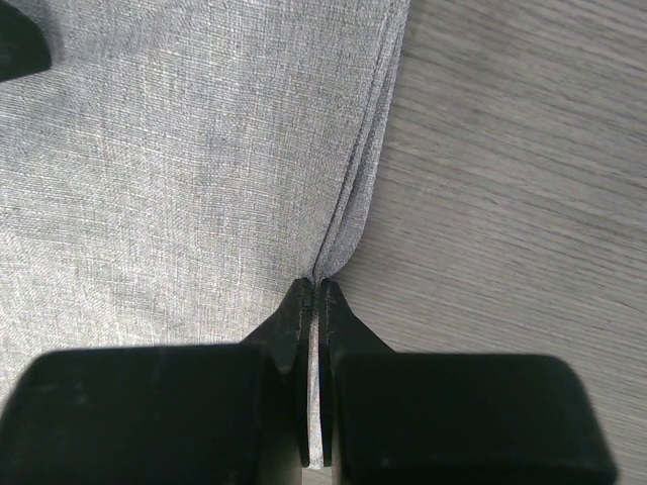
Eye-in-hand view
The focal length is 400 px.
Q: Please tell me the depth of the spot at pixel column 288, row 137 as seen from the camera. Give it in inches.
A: 5.3 in
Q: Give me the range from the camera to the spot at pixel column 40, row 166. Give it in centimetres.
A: 13.9 cm
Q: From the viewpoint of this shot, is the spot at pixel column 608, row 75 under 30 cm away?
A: yes
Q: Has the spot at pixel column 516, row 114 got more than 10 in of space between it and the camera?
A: no
